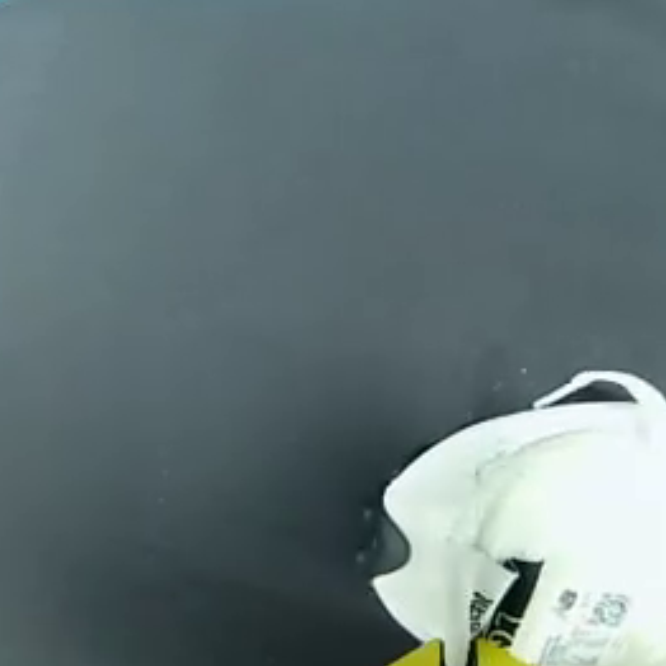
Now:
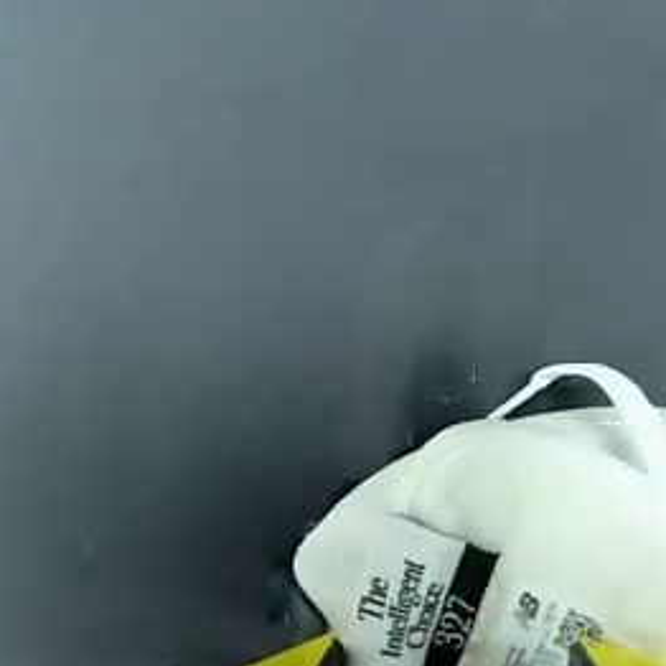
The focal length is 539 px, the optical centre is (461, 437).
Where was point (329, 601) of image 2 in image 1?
[413, 529]
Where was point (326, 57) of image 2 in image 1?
[407, 96]
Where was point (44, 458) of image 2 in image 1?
[124, 419]
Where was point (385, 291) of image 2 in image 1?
[451, 297]
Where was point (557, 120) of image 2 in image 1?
[596, 167]
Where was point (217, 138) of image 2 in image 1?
[311, 155]
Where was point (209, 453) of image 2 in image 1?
[289, 422]
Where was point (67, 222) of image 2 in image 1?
[166, 210]
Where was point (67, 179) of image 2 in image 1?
[167, 172]
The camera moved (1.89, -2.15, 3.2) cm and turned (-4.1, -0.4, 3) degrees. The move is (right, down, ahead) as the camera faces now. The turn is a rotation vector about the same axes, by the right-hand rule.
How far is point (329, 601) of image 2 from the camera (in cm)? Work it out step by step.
Match in image 1: (413, 529)
Lens distortion: too large to triangulate
Depth by eye ≈ 11.5 cm
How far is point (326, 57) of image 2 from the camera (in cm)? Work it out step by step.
Match in image 1: (407, 96)
Lens distortion: too large to triangulate
Depth by eye ≈ 15.5 cm
